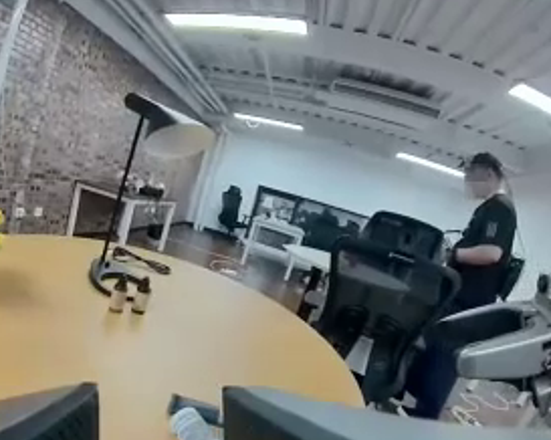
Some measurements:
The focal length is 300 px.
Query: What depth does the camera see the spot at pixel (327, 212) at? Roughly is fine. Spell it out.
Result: Five hundred seventy-seven centimetres
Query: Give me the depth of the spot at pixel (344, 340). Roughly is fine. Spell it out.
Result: One hundred thirty-six centimetres
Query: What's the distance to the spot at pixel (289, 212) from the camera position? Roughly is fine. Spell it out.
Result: Five hundred sixty-nine centimetres
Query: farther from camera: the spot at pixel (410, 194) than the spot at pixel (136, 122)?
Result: Yes
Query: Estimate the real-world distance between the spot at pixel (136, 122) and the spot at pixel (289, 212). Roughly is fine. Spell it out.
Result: Three hundred twelve centimetres
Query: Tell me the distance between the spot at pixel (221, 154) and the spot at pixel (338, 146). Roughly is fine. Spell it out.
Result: Two hundred sixteen centimetres
